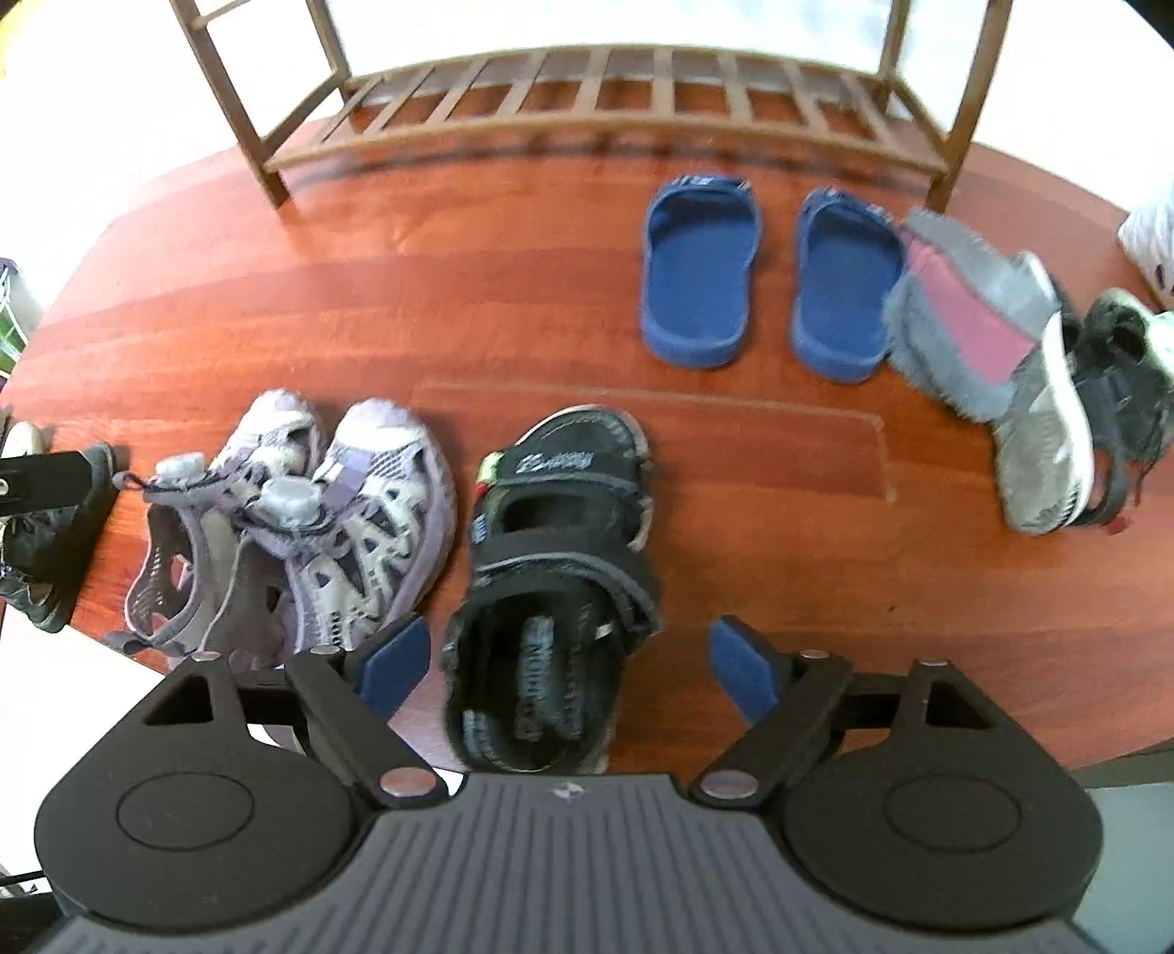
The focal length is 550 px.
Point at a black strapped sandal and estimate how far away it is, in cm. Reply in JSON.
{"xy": [558, 580], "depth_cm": 18.6}
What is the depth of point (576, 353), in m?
0.339
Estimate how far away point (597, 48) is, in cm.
46.9
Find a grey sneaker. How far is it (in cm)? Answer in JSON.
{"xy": [1028, 412], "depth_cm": 23.6}
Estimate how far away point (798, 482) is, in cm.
28.8
